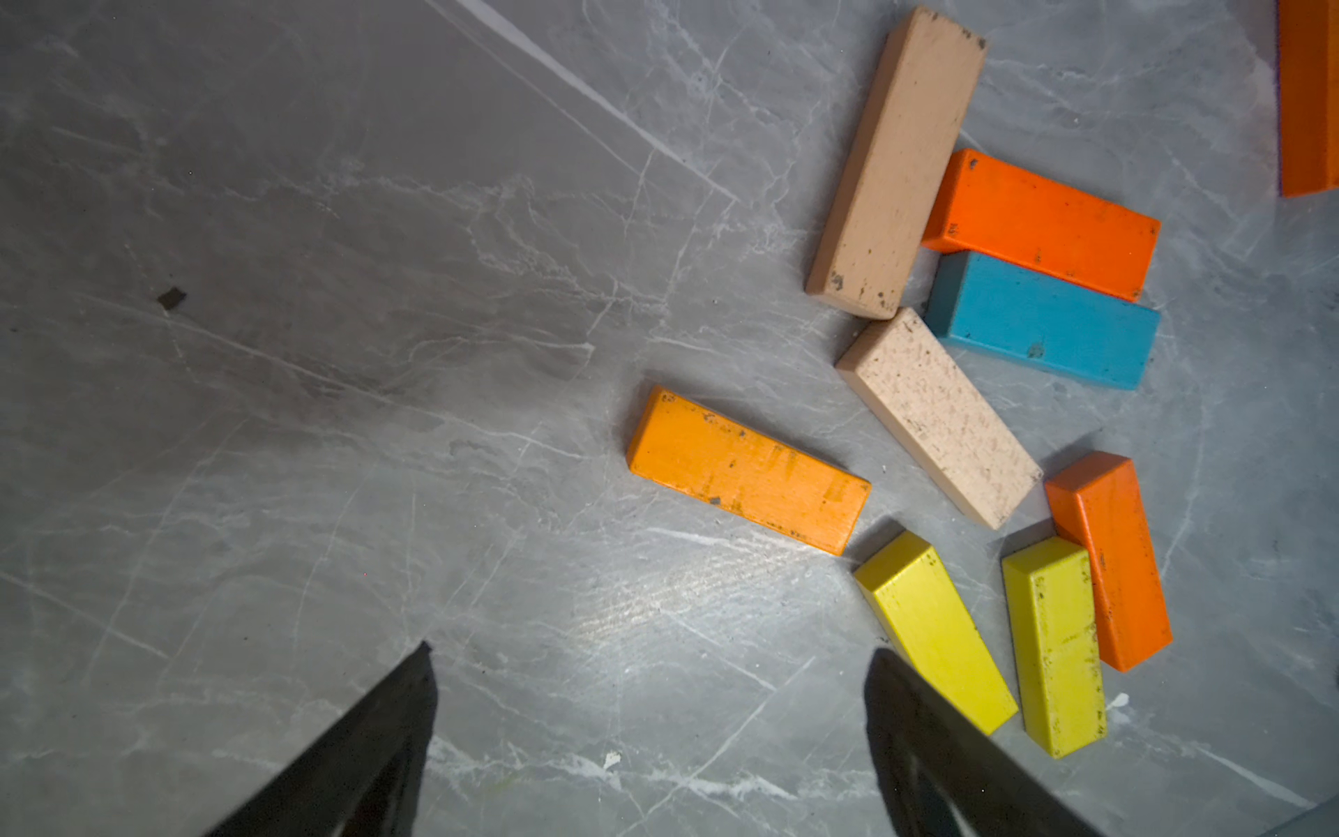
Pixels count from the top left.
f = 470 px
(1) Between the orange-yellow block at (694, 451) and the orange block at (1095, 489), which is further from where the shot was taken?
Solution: The orange block.
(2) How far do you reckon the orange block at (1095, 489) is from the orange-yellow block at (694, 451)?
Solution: Approx. 0.166 m.
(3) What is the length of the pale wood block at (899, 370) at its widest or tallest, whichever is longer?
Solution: Approx. 0.090 m.
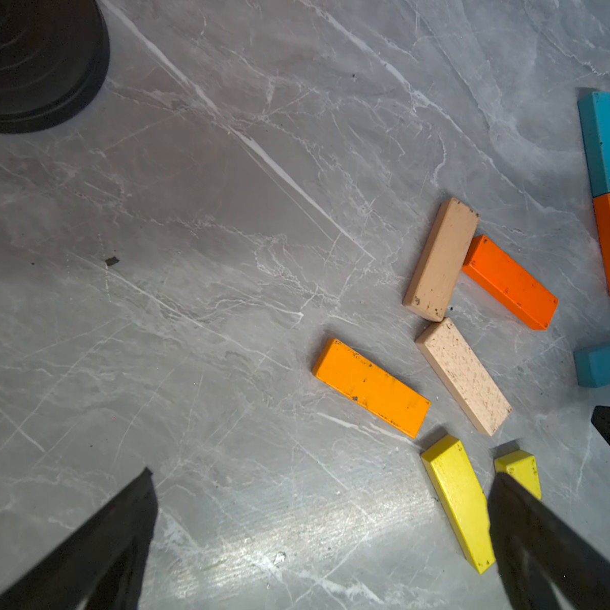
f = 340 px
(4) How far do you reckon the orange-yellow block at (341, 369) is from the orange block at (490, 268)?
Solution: Approx. 0.143 m.
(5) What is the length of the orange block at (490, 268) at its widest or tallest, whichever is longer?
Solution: Approx. 0.091 m.
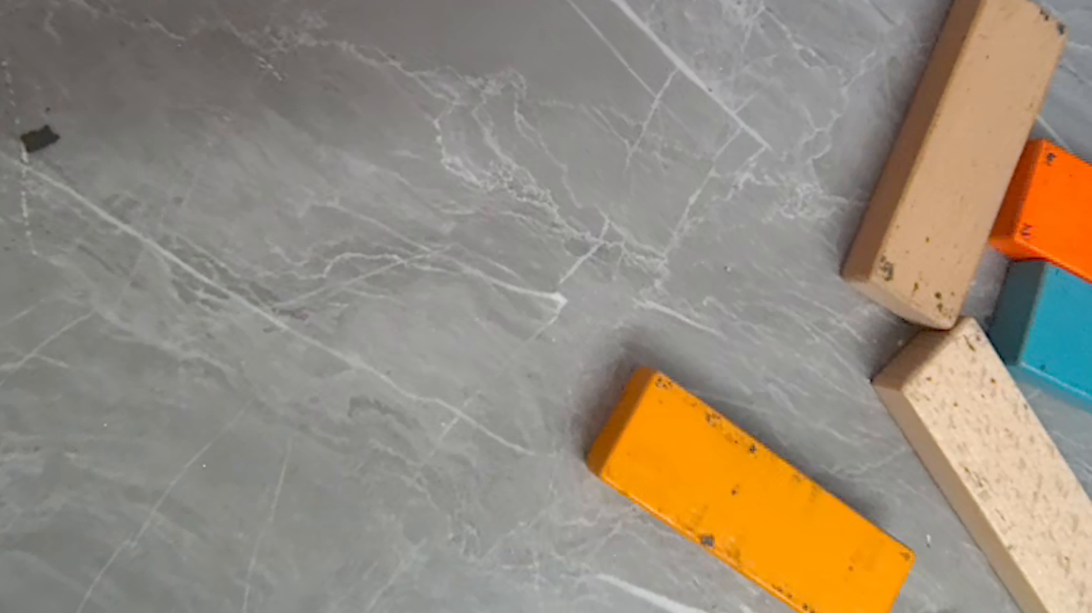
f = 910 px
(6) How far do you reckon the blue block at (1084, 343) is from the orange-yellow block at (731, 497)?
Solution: Approx. 0.112 m.
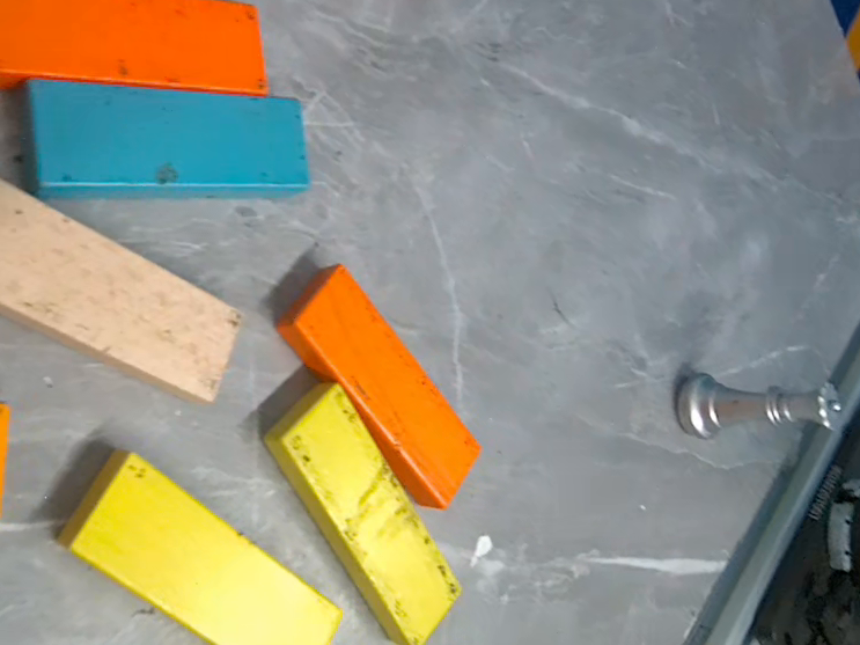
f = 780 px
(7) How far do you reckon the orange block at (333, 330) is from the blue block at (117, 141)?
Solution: Approx. 0.088 m.
